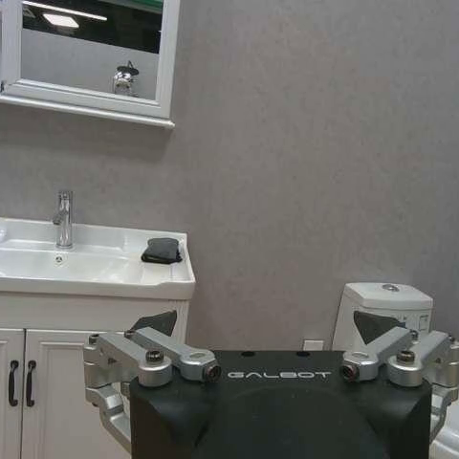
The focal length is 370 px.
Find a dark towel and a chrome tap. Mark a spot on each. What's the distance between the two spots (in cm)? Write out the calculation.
Dark towel: pixel (162, 251), depth ~ 117.9 cm
Chrome tap: pixel (64, 217), depth ~ 115.9 cm
Offset in the image plane ~ 32.1 cm
Depth offset = 117.9 - 115.9 = 2.0 cm
Distance = sqrt(offset in the image plane**2 + depth offset**2) = sqrt(32.1**2 + 2.0**2) = 32.2 cm
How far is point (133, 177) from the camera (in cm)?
126.4
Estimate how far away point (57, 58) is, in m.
1.078
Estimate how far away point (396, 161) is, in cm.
145.6
